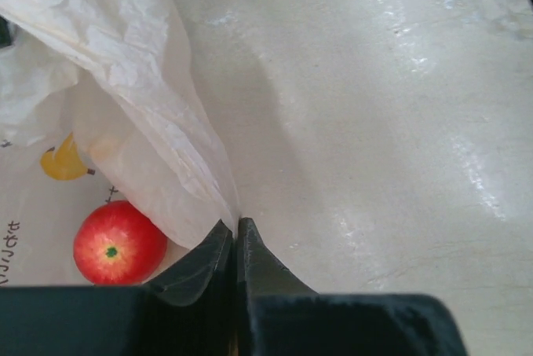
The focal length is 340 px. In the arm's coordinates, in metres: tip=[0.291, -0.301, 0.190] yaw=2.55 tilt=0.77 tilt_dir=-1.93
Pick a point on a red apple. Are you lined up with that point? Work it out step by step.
Red apple: at (120, 244)
Going straight down, the gripper lands at: (285, 178)
Error right in the image ≈ -0.116 m
Error up in the image ≈ -0.044 m
Image right, in the arm's axes = (cos(yaw), sin(yaw)) = (cos(2.55), sin(2.55)) = (-0.830, 0.558)
Image up, in the arm's axes = (-sin(yaw), cos(yaw)) = (-0.558, -0.830)
Move = error right × image right + error up × image up = -0.116 × (-0.830, 0.558) + (-0.044) × (-0.558, -0.830) = (0.121, -0.028) m
Goal = tip + move = (0.291, -0.301) + (0.121, -0.028) = (0.412, -0.329) m
Distance to move = √(0.121² + (-0.028)²) = 0.124 m
Lined up (within 0.02 m)? 0.124 ≥ 0.02, so no
